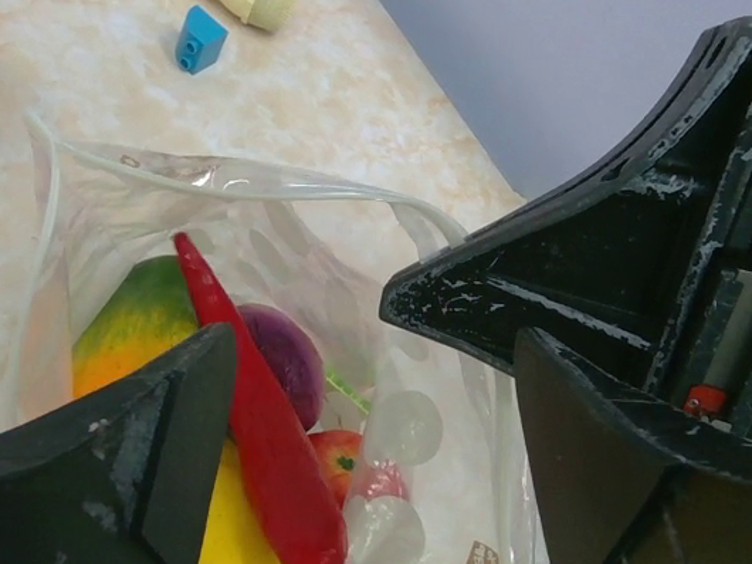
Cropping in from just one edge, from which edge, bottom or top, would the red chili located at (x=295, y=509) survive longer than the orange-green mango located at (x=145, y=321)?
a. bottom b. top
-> b
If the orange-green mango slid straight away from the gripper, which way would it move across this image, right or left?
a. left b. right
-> a
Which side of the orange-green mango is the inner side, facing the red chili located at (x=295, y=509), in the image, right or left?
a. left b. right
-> b
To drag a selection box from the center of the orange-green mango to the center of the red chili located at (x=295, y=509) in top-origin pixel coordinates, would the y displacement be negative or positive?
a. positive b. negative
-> a
